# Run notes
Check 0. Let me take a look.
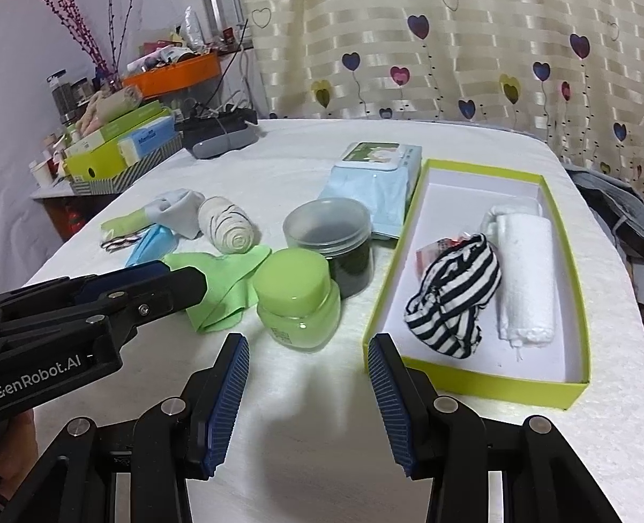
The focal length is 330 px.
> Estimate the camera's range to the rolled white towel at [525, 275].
Approximately 20.0 centimeters.
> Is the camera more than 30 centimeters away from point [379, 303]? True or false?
False.
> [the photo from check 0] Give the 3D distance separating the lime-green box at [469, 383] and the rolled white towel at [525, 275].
Close to 8.7 centimeters.
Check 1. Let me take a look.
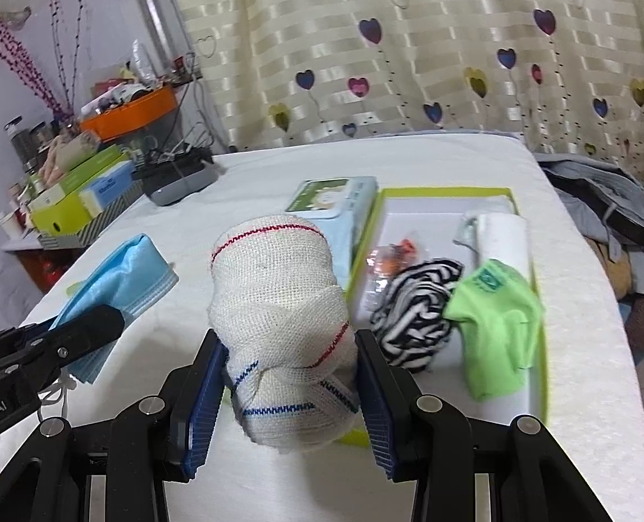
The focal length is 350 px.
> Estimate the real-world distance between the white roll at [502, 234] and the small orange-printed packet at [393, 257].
About 9.5 centimeters.
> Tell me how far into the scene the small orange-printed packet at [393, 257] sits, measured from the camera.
It's 28.7 centimeters away.
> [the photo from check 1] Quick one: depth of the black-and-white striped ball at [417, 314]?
The depth is 23.1 centimeters.
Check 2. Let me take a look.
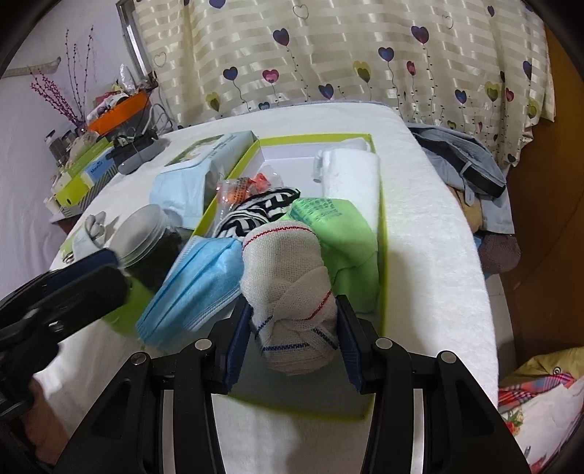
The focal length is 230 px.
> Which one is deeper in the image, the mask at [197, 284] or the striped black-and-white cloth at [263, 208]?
The striped black-and-white cloth, I'd say.
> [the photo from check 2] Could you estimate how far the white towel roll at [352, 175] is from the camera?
It's roughly 15.9 centimeters from the lens.
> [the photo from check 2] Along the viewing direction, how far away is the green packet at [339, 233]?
About 12.1 centimeters from the camera.
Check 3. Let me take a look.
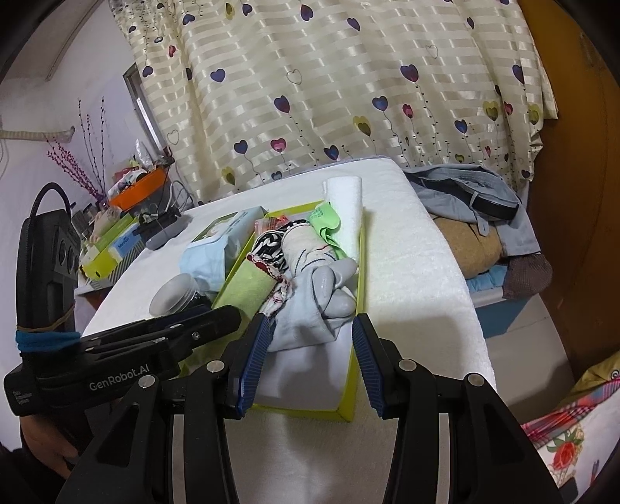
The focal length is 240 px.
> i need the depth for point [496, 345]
Estimated at 58.0 centimeters.
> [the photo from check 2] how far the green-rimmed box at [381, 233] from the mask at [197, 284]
Around 12.5 centimeters, point to point.
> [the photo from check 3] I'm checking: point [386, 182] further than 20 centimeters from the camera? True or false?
True.
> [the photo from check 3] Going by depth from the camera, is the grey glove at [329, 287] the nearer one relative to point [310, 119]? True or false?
True.
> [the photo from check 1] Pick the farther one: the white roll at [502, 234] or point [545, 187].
Point [545, 187], by depth.
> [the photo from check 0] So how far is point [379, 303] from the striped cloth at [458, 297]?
Straight line: 5.8 centimeters.
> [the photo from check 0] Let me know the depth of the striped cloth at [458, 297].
The depth is 18.5 centimeters.
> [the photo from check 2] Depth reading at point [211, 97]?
It's 57.2 centimeters away.
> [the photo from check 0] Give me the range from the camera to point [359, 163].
Close to 30.4 centimeters.
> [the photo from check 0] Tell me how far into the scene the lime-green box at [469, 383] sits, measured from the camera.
Looks like 17.4 centimeters.
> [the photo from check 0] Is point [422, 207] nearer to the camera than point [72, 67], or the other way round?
Point [422, 207] is the nearer one.
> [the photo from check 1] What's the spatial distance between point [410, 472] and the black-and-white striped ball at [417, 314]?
It's about 17.0 centimeters.
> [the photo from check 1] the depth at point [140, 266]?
It's 15.4 centimeters away.
